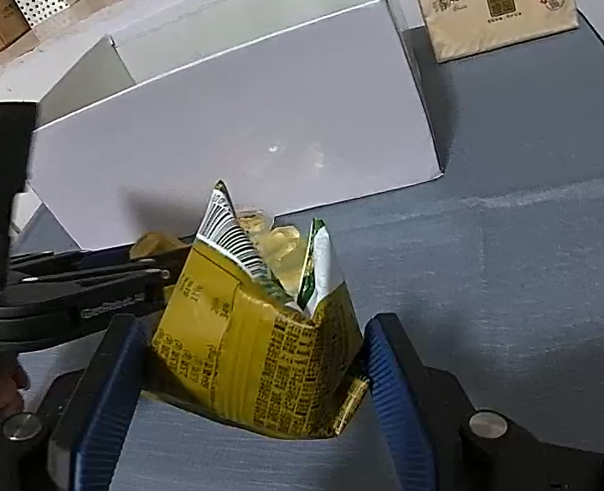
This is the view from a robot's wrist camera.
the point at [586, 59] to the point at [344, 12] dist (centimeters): 23
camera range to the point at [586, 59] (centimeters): 34
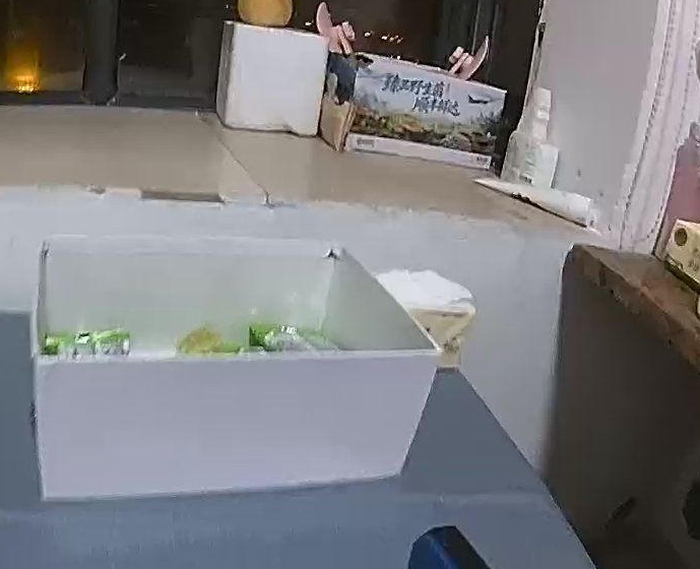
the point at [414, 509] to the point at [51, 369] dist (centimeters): 29
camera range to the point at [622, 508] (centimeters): 132
